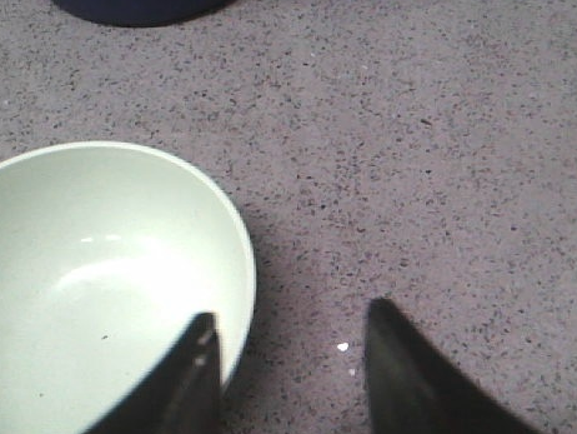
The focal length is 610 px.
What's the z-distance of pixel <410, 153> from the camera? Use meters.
It's 0.314 m away.
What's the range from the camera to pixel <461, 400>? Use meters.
Around 0.080 m.
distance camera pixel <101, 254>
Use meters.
Maybe 0.278 m.
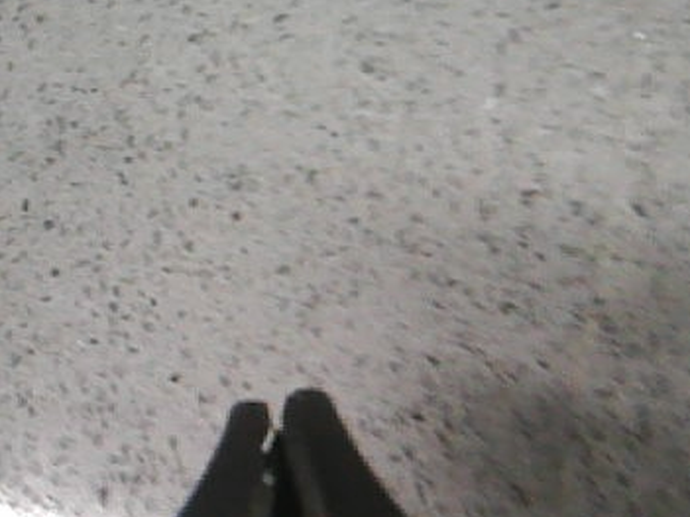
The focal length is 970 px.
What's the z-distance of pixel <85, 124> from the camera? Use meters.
It's 0.223 m away.
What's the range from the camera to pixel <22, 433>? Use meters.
Around 0.207 m.
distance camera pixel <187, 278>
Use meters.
Maybe 0.211 m.
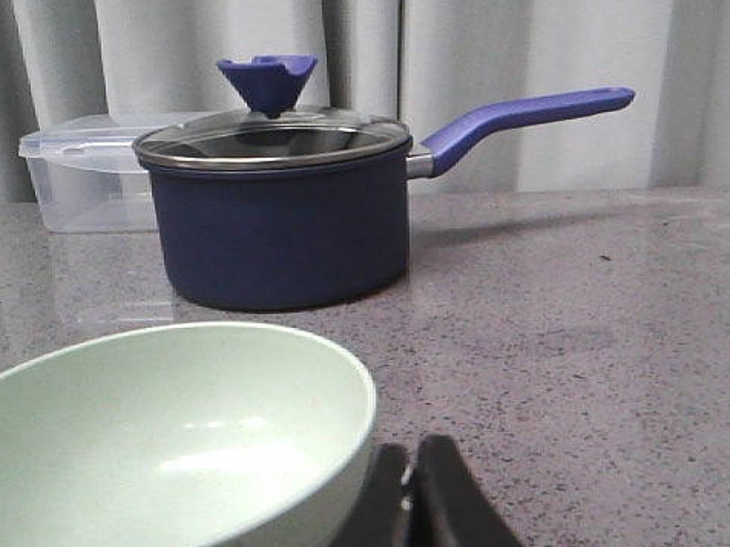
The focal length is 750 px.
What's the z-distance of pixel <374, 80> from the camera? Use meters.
It's 0.667 m away.
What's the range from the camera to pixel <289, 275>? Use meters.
Around 0.436 m.
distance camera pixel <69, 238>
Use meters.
Maybe 0.621 m.
